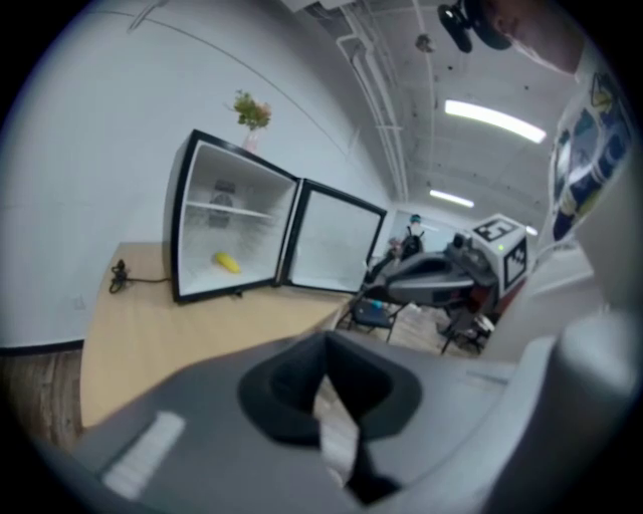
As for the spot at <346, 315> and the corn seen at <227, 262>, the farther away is the spot at <346, 315>.
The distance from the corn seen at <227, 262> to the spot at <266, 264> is 170 millimetres.
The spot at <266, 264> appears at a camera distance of 660 millimetres.
